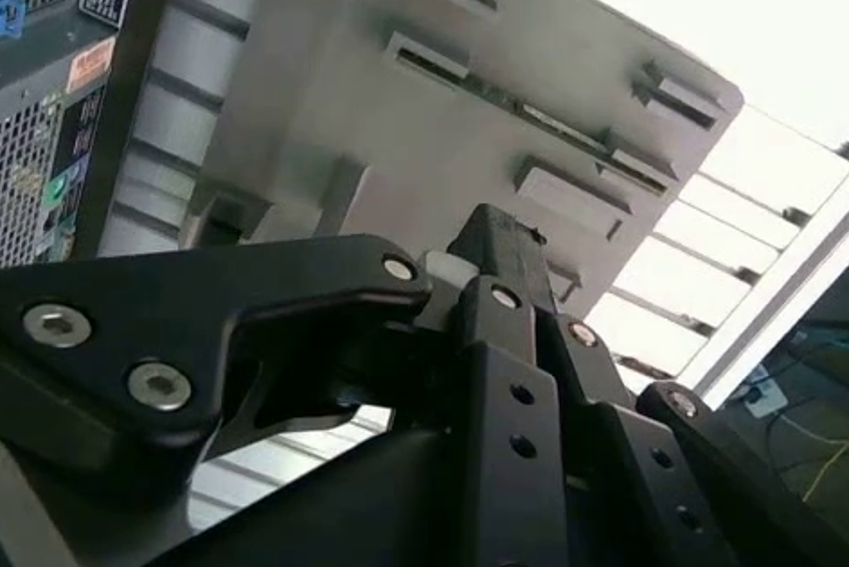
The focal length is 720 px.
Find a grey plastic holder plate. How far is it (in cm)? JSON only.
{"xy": [412, 56], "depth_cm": 30.8}
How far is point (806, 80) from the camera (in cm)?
32.9
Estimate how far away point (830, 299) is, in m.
1.265
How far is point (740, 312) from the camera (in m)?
0.397
